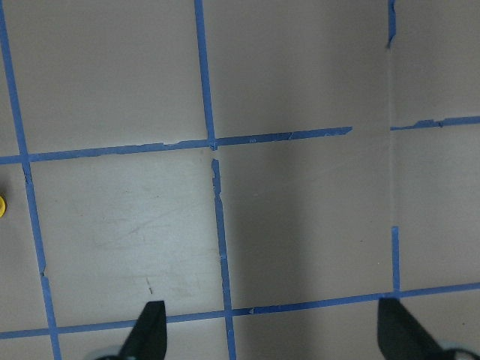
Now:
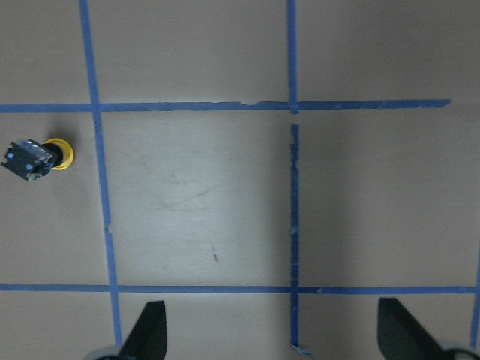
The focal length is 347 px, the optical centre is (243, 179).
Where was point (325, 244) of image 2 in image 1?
[251, 266]
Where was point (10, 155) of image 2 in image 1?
out of view
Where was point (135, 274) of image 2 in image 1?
[74, 314]
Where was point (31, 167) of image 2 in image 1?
out of view
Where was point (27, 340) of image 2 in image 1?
out of view
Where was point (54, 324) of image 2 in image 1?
out of view
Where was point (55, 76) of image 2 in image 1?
out of view
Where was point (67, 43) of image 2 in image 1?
out of view
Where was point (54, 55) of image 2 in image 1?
out of view
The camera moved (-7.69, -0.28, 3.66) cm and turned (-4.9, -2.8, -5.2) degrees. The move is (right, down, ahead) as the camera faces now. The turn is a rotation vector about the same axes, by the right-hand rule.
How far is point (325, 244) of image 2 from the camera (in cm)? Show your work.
Match in image 1: (251, 266)
Lens distortion: small
With the camera's turn undone = (251, 266) rotated by (4.9, 2.8, 5.2) degrees = (261, 236)
Parallax in x = 261 − 325 = -64 px
Pixels from centre = 261 − 243 = 18 px
Depth = (focal length × move right − pixels from centre × move ahead) / parallax = (347 × (-7.69) − 18 × 3.66) / (-64) = (-2668.43 − 65.88) / (-64) = -2734.31 / (-64) = 42.7 cm
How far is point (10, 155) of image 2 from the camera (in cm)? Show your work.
Match in image 1: out of view, so can't triangulate
Depth ≈ 36.8 cm
